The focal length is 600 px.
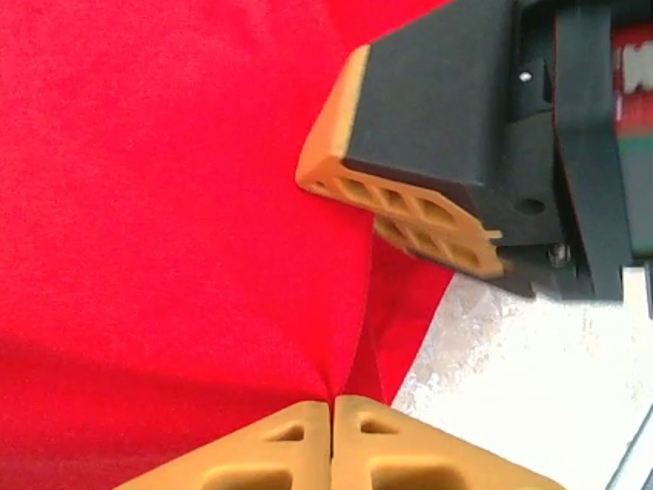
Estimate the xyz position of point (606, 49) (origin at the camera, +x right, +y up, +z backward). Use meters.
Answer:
(0.045, 0.031, -0.094)

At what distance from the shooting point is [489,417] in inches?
10.67

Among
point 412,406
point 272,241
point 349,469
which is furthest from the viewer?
point 412,406

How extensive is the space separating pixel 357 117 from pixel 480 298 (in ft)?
0.561

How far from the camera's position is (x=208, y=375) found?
0.380 ft

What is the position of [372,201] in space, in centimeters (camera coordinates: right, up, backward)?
(1.1, 1.1, -14.9)

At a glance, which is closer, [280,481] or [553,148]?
[280,481]

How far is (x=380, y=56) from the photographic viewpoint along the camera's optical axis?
0.147 metres

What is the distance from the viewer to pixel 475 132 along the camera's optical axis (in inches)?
4.79

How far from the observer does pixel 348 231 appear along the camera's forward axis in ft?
0.499

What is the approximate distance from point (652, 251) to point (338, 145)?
0.068 meters

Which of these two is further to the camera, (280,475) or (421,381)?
(421,381)

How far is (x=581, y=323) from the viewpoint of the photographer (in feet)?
0.956

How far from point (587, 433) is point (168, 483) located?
0.830 feet

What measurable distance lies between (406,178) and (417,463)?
0.069 m

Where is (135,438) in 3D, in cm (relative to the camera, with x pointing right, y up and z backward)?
(-3.7, -3.8, -12.0)

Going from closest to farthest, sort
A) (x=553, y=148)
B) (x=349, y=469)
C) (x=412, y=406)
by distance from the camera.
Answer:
(x=349, y=469)
(x=553, y=148)
(x=412, y=406)

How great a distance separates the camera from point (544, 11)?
13.6 centimetres

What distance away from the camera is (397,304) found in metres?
0.264

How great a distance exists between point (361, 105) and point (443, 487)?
93mm

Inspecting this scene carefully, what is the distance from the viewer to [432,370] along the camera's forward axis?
274 mm

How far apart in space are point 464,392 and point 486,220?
16.6 centimetres

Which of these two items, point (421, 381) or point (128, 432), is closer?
point (128, 432)
